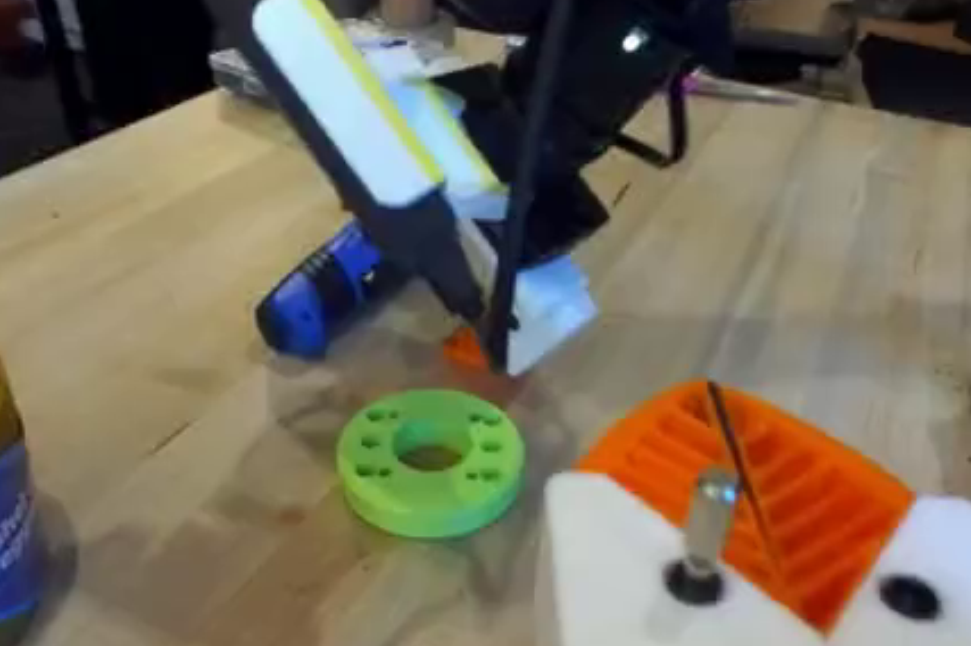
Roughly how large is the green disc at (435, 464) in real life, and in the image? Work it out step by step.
True size ≈ 8.5 cm
Edge pixels: (337, 464), (521, 464)
Size in pixels = 521 - 337 = 184 px
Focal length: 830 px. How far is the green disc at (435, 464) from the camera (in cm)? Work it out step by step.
Distance = focal length * true size / size in pixels = 830 * 8.5 / 184 = 38.3 cm
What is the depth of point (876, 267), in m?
0.60
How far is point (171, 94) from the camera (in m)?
2.42
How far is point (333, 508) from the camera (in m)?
0.38
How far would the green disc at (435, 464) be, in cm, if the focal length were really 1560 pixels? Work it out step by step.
Distance = focal length * true size / size in pixels = 1560 * 8.5 / 184 = 72.1 cm
